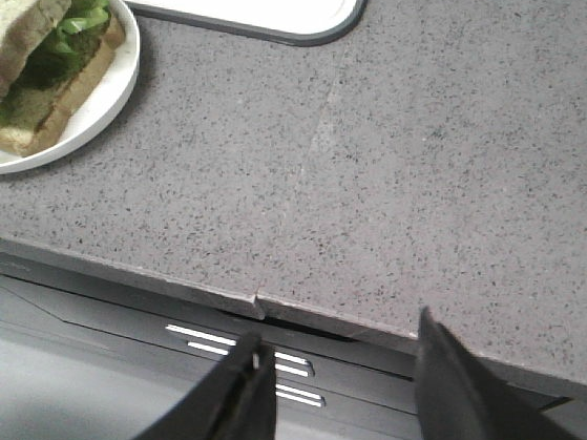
**Let me know the depth of the thick bread slice at column 32, row 7. A rough figure will do. Tell me briefly.**
332 mm from the camera.

**Question for the scene: gripper goes 490 mm ahead in its facing direction — is the plate at column 108, row 99 still beyond it? Yes or no?**
no

**Is the plate at column 108, row 99 left or right of the robot hand? Tell me briefly.**
I'd say left.

**Work out how far left or right the thick bread slice at column 32, row 7 is from the claw. A rough figure will do. Tell me briefly.**
Just about 196 mm left.

